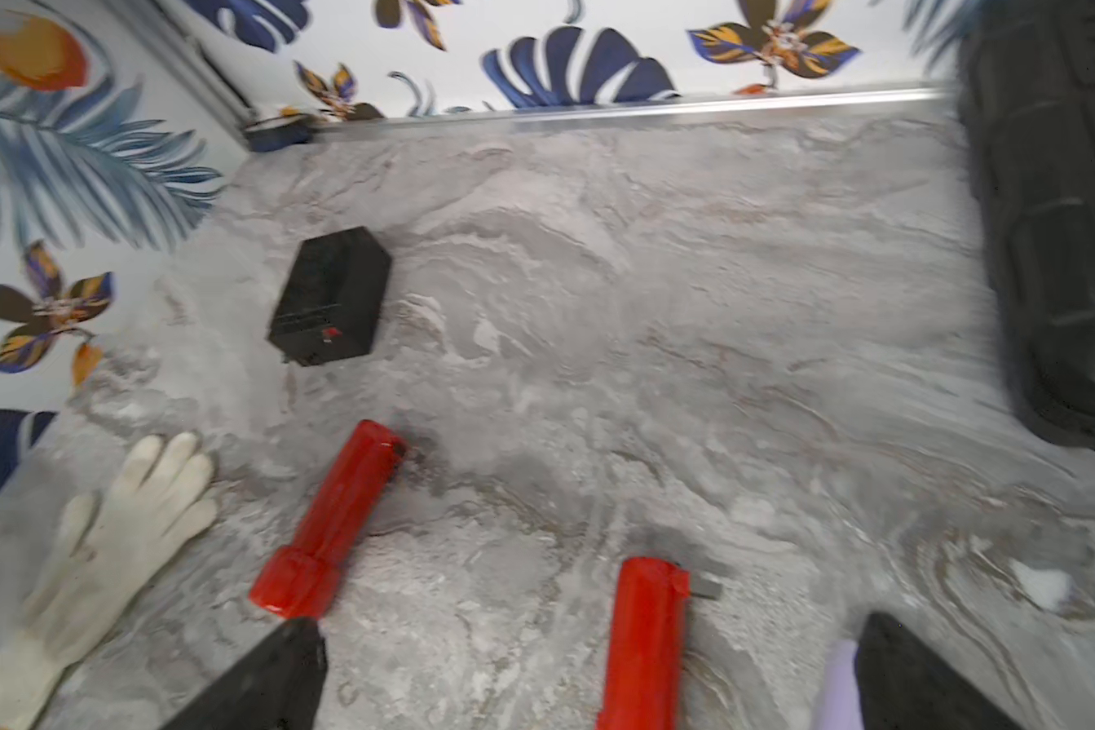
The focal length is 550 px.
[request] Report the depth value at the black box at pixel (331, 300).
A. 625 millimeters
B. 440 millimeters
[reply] B.
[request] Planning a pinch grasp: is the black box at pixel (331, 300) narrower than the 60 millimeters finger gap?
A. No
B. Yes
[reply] A.
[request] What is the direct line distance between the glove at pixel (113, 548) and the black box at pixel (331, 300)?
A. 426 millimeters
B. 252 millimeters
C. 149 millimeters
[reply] B.
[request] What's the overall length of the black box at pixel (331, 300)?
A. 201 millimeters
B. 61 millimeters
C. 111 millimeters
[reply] C.
